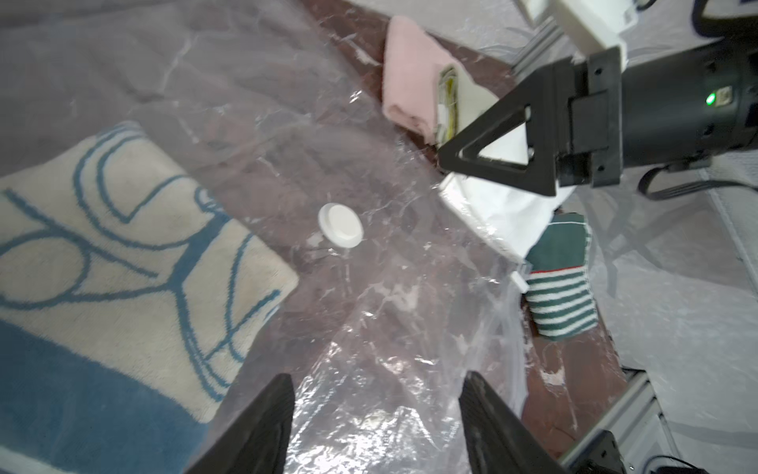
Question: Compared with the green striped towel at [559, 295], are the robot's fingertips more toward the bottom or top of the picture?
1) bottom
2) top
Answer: 1

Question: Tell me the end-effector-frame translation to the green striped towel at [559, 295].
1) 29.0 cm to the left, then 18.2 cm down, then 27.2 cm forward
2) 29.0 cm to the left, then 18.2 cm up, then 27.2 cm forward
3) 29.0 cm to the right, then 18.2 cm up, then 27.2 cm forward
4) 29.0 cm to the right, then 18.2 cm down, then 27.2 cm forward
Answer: 4

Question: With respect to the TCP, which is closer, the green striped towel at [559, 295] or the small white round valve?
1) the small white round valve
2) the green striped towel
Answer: 1

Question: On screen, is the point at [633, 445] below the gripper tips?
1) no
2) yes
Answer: 2

